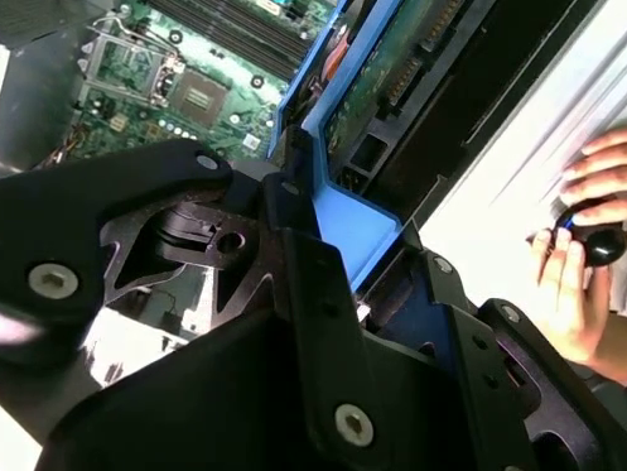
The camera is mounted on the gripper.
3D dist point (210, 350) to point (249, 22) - 366 mm.
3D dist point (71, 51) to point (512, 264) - 459 mm.
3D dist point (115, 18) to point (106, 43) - 23 mm.
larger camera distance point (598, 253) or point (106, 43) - Point (598, 253).
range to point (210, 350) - 75 mm.
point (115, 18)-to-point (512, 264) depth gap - 158 mm.
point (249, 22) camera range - 388 mm.
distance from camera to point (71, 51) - 359 mm.
